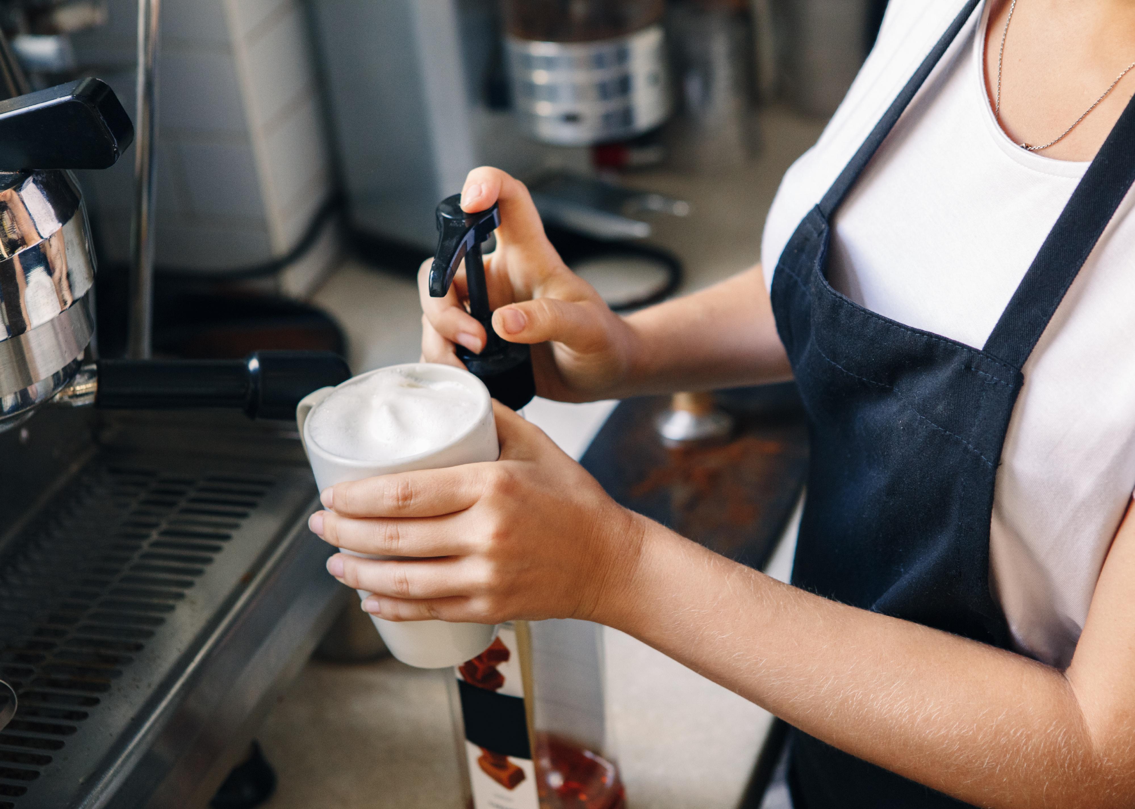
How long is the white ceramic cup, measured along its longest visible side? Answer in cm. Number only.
14.0

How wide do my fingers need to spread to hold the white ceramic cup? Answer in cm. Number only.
8.3

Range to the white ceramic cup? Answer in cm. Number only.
69.8

